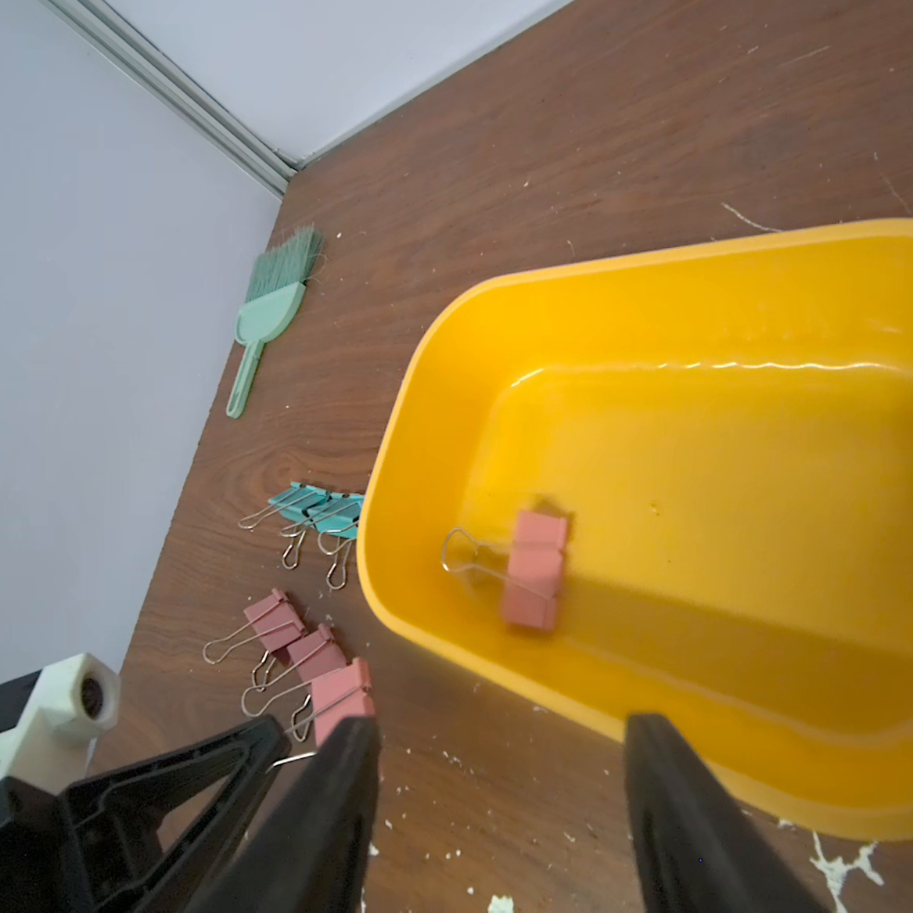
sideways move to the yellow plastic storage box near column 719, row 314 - Right by 0.100 m
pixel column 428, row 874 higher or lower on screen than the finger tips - Lower
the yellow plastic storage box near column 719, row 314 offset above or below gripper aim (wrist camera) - Up by 0.036 m
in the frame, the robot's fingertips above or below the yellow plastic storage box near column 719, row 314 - Below
